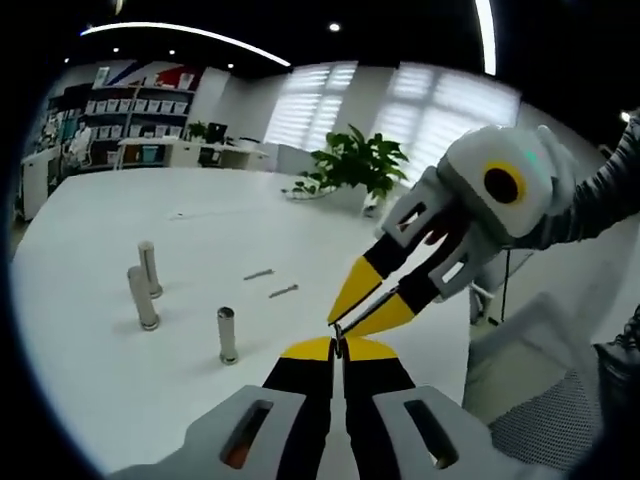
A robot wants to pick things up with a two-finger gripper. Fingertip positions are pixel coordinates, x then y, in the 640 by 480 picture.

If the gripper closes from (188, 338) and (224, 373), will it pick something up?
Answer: No

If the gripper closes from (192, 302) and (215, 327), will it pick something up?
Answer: No

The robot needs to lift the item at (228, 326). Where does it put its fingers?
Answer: [[207, 336], [247, 337]]

